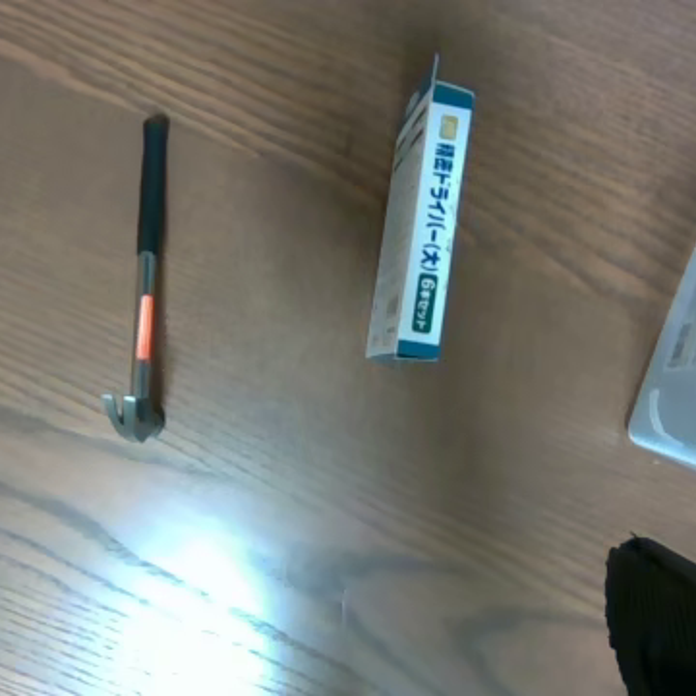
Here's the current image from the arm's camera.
What lateral correction lines the TCP up with the blue-and-white box @ [424, 219], in cm? Answer in JSON. Count right as positive.
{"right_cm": 6.0}
Approach-axis distance from fingertips to the blue-and-white box @ [424, 219], please. Give it in cm. Answer in JSON.
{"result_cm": 22.5}
